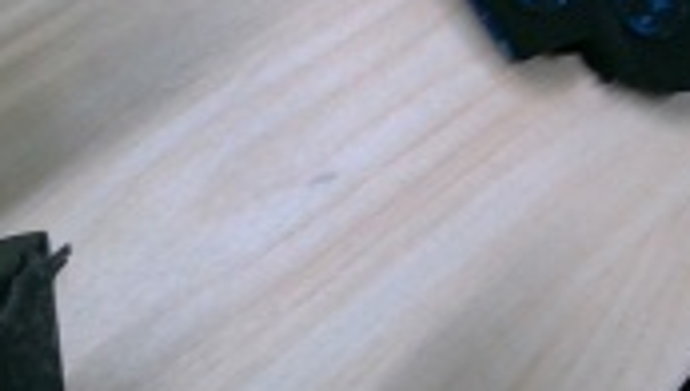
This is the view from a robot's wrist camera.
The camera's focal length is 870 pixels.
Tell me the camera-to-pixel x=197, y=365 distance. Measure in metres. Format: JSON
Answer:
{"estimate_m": 0.115}
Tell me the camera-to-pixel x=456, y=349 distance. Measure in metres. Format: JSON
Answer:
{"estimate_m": 0.123}
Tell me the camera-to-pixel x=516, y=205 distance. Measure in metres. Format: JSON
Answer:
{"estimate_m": 0.137}
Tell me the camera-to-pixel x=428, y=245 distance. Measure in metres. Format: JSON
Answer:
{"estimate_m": 0.130}
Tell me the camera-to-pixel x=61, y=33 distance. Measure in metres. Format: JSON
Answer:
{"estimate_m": 0.137}
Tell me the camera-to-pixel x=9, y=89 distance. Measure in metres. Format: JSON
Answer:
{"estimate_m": 0.130}
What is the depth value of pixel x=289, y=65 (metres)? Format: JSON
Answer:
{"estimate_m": 0.142}
